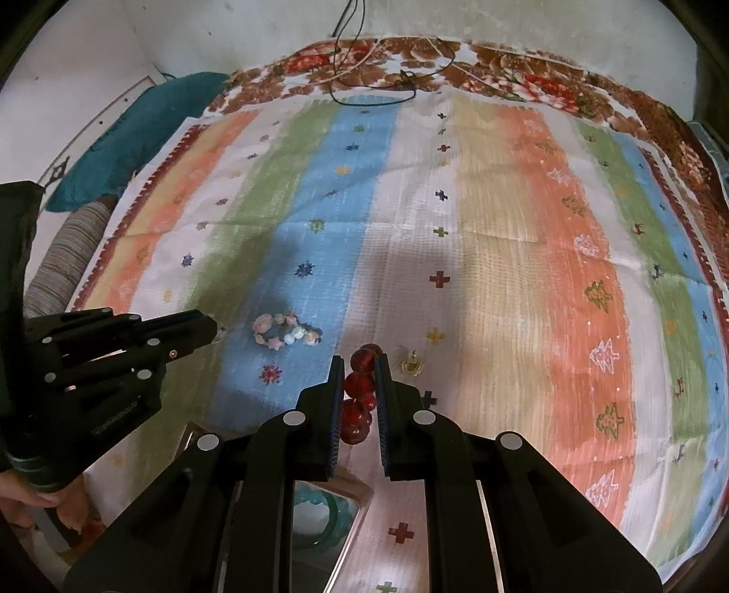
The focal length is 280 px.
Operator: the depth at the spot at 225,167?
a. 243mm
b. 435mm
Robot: b
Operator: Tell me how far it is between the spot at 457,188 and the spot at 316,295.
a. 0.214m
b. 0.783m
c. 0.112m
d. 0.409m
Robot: a
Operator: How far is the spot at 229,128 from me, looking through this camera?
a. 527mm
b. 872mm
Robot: a
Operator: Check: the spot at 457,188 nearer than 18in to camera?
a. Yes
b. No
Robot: a
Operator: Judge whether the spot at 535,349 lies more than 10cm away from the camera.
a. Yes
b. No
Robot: a
